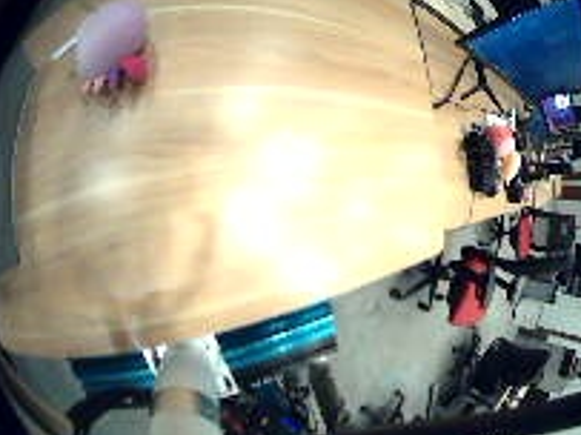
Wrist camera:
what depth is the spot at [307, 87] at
The spot at [307, 87] appears at a camera distance of 303 millimetres.
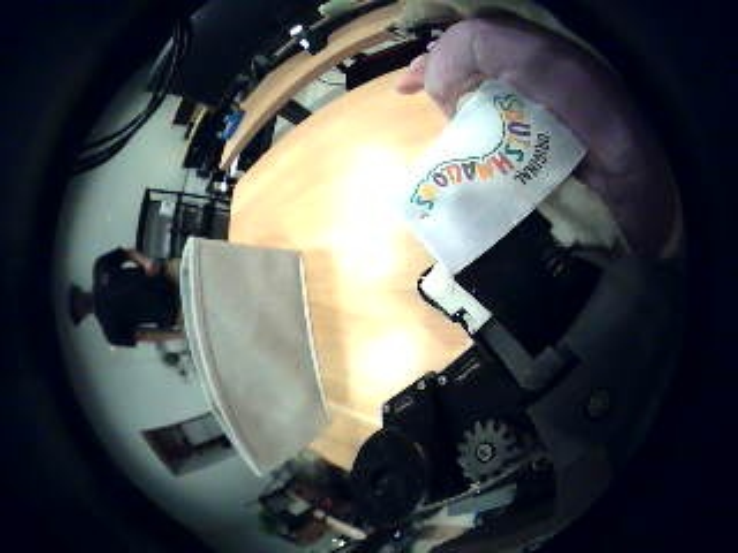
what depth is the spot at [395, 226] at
The spot at [395, 226] appears at a camera distance of 190 millimetres.
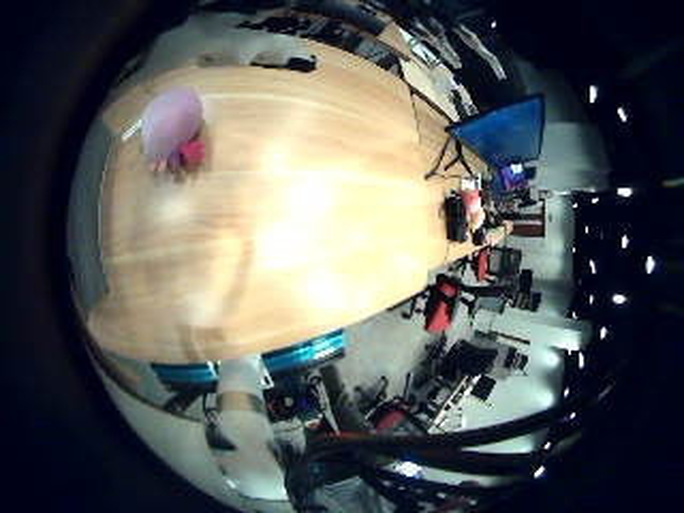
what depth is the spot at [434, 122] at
The spot at [434, 122] appears at a camera distance of 609 millimetres.
